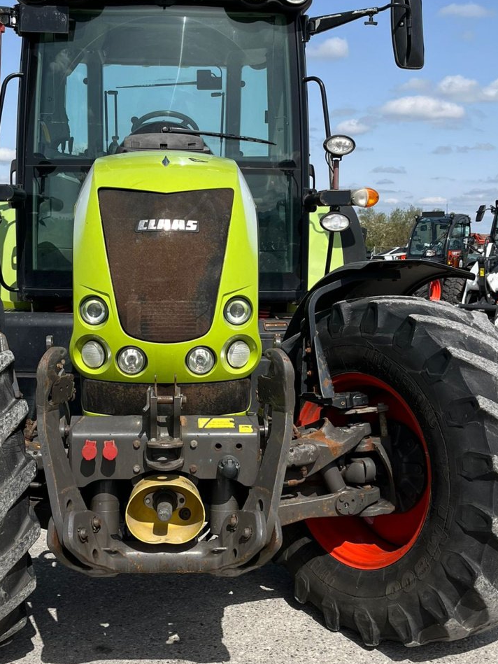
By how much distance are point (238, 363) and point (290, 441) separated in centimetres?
33

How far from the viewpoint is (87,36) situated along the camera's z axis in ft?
13.2

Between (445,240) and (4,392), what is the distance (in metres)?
18.0

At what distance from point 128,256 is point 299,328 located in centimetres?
89

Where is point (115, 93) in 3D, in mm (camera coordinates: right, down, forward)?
(-610, -1092, 4069)

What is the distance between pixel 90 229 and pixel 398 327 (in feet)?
3.66

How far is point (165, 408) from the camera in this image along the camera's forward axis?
2820 millimetres

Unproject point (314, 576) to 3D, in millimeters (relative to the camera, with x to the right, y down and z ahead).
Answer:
(249, 936, 3431)

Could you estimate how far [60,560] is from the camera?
8.87ft

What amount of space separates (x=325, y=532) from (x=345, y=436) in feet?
1.56

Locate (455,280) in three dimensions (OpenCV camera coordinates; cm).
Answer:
(390, -98, 1725)

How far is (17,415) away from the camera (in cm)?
272

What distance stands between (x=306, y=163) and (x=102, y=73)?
3.35 feet

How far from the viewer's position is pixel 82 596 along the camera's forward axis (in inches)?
141

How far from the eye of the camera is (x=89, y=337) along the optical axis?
9.60 ft

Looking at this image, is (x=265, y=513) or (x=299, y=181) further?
(x=299, y=181)

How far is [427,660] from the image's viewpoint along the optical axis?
318cm

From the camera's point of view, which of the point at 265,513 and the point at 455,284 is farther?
the point at 455,284

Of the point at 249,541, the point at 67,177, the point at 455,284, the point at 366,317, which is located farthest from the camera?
the point at 455,284

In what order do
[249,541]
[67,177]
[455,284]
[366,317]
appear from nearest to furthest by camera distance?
[249,541] → [366,317] → [67,177] → [455,284]

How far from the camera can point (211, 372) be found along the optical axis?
2934mm

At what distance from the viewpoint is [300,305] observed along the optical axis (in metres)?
3.43

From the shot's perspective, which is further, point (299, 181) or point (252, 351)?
point (299, 181)
